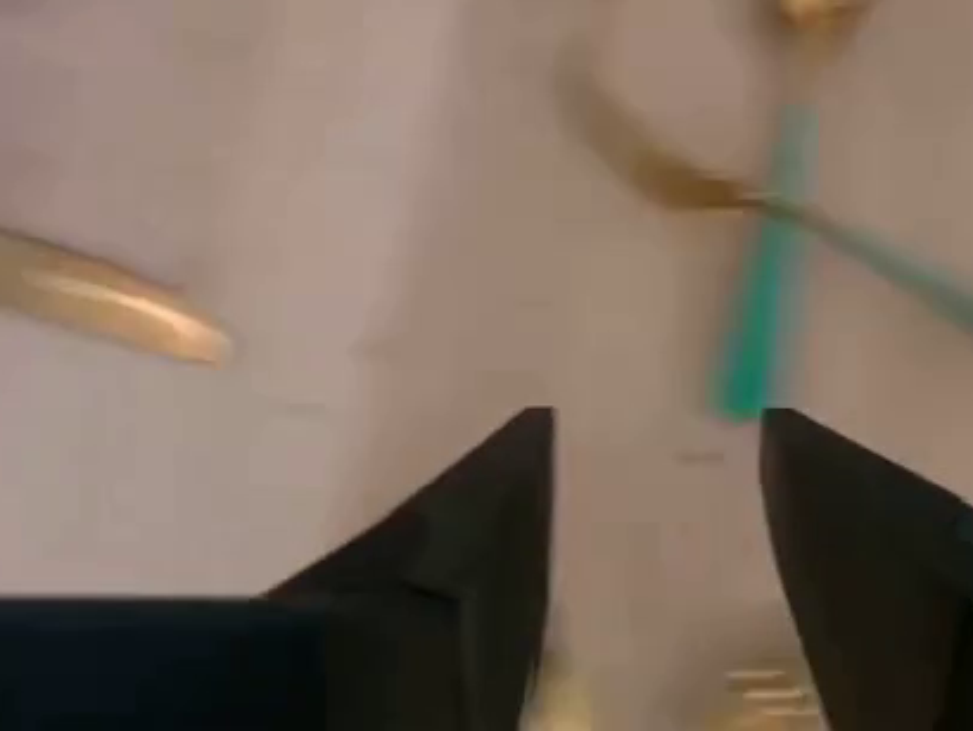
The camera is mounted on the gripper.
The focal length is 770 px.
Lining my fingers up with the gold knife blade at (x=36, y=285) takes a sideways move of 6 inches left.
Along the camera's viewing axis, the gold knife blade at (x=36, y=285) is 8 inches out.
